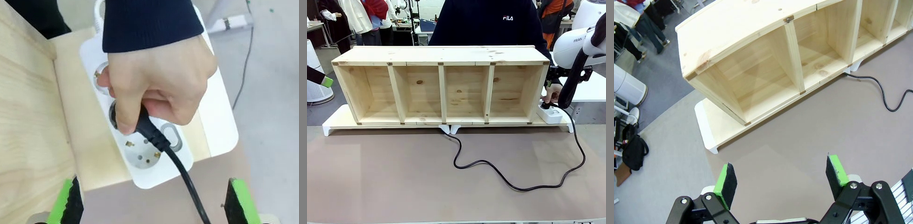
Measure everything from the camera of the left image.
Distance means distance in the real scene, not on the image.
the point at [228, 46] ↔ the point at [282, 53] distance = 12.2 inches
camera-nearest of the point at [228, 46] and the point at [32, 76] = the point at [32, 76]
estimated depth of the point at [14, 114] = 7.4 inches
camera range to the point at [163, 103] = 8.6 inches
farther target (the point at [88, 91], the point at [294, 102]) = the point at [294, 102]
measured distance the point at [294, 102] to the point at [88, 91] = 51.6 inches
